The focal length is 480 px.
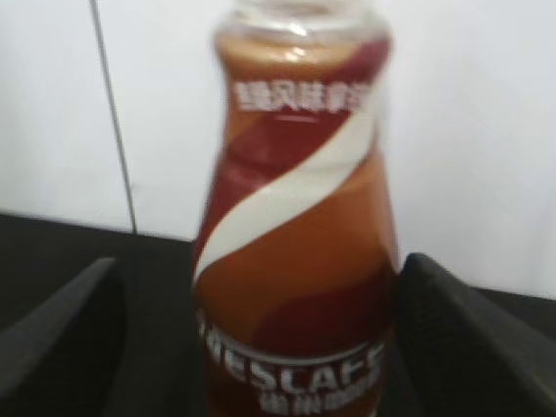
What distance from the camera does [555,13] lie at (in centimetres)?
17.3

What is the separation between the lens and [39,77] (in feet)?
0.760

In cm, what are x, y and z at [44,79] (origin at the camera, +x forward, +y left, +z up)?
(23.2, 11.3, 6.2)

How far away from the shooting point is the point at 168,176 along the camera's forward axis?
241 mm

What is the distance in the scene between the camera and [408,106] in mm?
205

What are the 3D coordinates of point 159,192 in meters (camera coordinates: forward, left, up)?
(0.247, 0.061, 0.008)

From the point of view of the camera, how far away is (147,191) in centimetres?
24.8

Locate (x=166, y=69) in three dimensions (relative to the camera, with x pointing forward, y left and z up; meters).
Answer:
(0.212, 0.050, 0.062)

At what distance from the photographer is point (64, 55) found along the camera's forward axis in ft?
0.727

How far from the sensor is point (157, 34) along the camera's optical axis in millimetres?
204

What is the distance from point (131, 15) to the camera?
20.2cm

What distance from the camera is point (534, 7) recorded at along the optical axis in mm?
173
